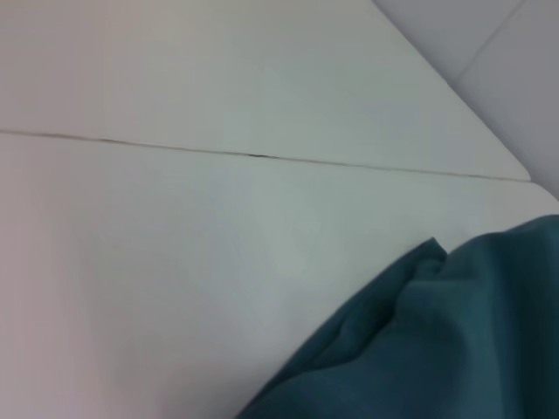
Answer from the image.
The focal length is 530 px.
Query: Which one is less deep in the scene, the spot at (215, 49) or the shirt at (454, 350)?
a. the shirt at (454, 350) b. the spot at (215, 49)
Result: a
